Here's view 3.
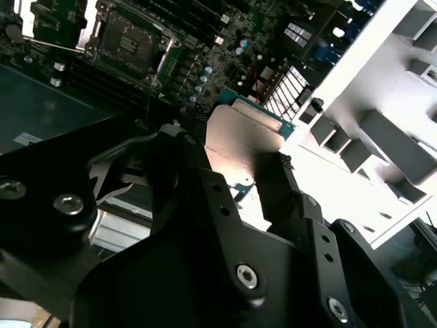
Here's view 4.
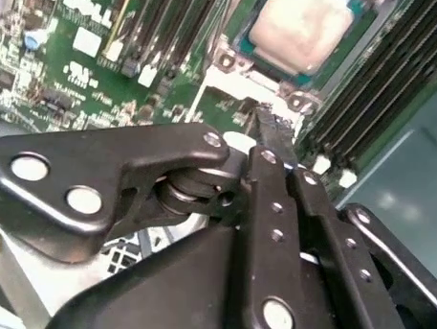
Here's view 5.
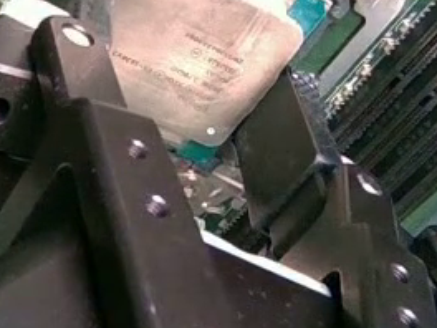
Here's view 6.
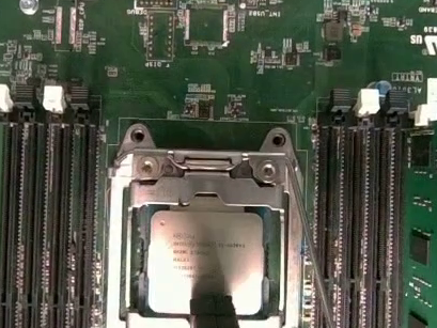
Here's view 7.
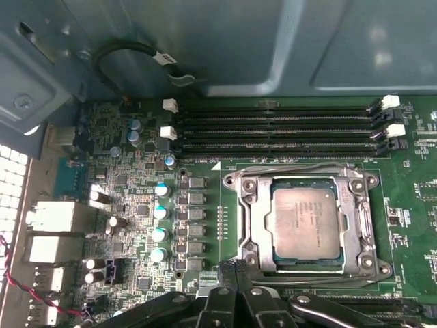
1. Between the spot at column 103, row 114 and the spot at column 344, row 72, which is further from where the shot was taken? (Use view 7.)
the spot at column 103, row 114
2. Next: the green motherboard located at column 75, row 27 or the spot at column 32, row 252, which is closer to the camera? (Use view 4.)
the spot at column 32, row 252
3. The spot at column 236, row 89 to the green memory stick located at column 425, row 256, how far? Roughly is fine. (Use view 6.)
0.09 m
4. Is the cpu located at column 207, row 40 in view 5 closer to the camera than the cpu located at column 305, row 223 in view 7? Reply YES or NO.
YES
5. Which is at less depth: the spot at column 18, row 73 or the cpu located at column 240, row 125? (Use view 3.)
the cpu located at column 240, row 125
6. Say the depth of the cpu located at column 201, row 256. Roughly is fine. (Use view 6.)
0.16 m
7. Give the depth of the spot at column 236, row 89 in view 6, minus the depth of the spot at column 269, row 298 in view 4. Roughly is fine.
0.11 m
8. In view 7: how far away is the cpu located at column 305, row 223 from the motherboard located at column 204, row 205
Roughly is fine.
0.06 m
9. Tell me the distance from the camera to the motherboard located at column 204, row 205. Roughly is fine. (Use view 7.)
0.18 m
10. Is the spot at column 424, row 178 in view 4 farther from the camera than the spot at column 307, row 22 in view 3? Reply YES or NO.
NO
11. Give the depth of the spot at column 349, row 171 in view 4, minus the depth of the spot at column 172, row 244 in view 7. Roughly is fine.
0.06 m
